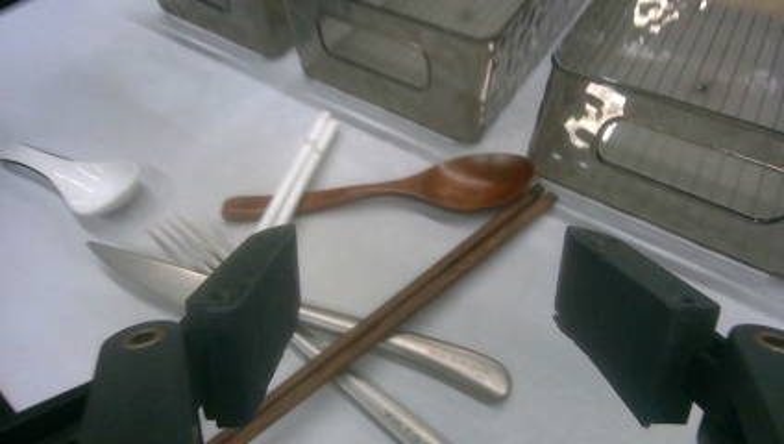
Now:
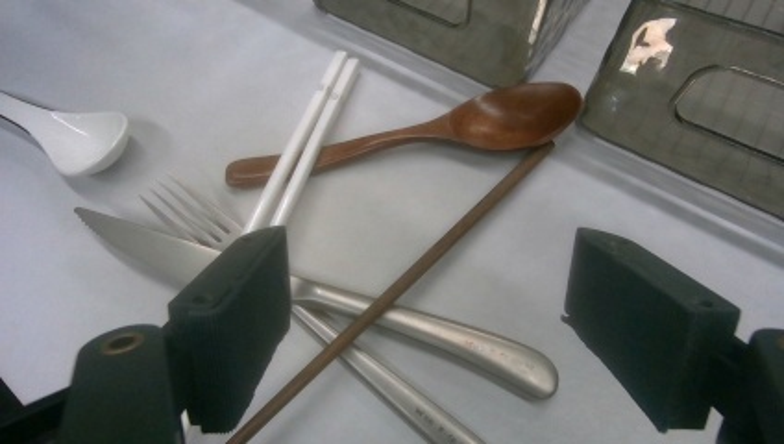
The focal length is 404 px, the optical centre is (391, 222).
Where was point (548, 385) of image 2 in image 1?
[502, 388]
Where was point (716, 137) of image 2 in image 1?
[632, 175]
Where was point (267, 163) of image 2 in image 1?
[260, 202]
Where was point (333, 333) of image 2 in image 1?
[316, 350]
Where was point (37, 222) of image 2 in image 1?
[50, 257]
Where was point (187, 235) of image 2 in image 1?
[187, 265]
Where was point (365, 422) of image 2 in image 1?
[341, 428]
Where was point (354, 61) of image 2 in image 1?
[334, 122]
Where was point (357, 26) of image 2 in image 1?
[340, 90]
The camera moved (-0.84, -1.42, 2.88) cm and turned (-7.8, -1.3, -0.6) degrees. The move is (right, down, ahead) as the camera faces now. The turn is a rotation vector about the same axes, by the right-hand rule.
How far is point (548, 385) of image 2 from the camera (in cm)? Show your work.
In image 1: (502, 388)
Lens distortion: small
Without the rotation = (502, 388) rotated by (7.8, 1.3, 0.6) degrees = (505, 329)
Disparity in y = 329 - 385 = -56 px
Pixels from centre = 329 - 222 = 107 px
Depth = (focal length * move down - pixels from centre * move ahead) / disparity = (404 * (-1.42) - 107 * 2.88) / (-56) = (-573.68 - 308.16) / (-56) = -881.84 / (-56) = 15.7 cm
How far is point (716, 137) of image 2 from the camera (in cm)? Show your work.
In image 1: (632, 175)
Lens distortion: small
Without the rotation = (632, 175) rotated by (7.8, 1.3, 0.6) degrees = (652, 120)
Disparity in x = 652 - 716 = -64 px
Pixels from centre = 652 - 391 = 261 px
Depth = (focal length * move right - pixels from centre * move ahead) / disparity = (404 * (-0.84) - 261 * 2.88) / (-64) = (-339.36 - 751.68) / (-64) = -1091.04 / (-64) = 17.0 cm
